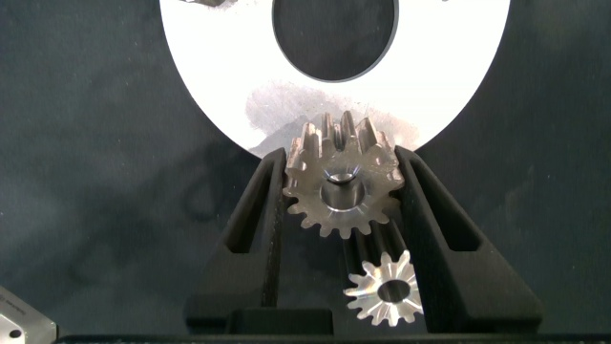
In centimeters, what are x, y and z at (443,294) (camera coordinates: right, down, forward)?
(3.2, 2.9, 7.3)

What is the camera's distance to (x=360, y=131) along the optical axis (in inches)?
4.40

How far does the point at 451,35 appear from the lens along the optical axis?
0.12m

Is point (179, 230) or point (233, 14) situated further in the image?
point (179, 230)

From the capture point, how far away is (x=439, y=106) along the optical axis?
133mm

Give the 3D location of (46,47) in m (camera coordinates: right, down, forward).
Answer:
(-0.113, -0.054, 0.132)

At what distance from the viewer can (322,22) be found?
0.13 m

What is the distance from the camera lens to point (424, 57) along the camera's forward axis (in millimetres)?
126

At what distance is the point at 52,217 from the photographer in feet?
0.55

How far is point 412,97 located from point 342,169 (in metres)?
0.06

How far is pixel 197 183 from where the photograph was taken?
15.9 cm

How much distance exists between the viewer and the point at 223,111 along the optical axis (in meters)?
0.14

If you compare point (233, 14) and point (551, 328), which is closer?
point (233, 14)

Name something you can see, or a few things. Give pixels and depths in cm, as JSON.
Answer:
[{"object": "smaller gear", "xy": [341, 186], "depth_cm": 11.2}, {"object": "white disc plate", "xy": [229, 86], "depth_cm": 13.3}, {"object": "larger gear", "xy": [384, 286], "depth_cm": 15.1}]

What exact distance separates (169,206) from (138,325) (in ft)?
0.32

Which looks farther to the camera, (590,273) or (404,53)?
(590,273)

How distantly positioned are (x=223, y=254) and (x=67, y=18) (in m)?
0.13
